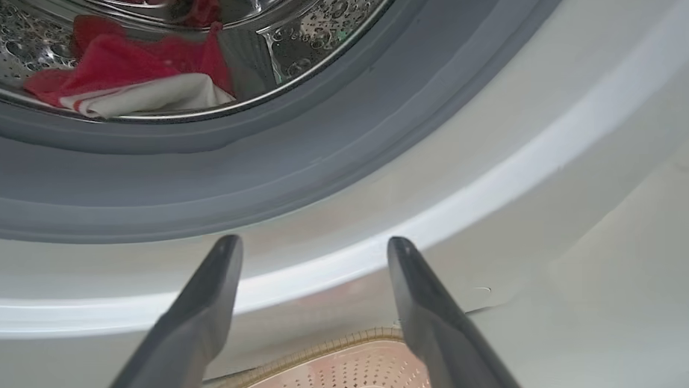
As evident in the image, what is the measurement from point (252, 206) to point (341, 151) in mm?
52

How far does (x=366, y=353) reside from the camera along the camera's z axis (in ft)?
1.021

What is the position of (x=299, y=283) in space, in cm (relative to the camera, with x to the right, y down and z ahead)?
(-2.8, 5.8, 22.7)

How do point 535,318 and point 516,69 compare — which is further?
point 535,318

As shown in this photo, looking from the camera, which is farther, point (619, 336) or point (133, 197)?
point (619, 336)

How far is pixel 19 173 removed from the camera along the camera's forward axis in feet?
0.499

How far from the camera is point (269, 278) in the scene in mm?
225

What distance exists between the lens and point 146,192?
16.2 cm

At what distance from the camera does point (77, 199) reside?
0.154 m

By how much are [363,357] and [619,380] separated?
34.6 centimetres

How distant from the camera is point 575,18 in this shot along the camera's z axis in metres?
0.151

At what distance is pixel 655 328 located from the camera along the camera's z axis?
1.570ft

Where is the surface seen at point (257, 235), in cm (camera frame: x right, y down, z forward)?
(-4.8, 2.3, 19.7)

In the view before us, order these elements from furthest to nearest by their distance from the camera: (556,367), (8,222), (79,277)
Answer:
(556,367) > (79,277) > (8,222)

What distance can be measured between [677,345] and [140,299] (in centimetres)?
62.4

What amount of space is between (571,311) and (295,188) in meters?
0.471

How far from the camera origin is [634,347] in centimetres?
46.1
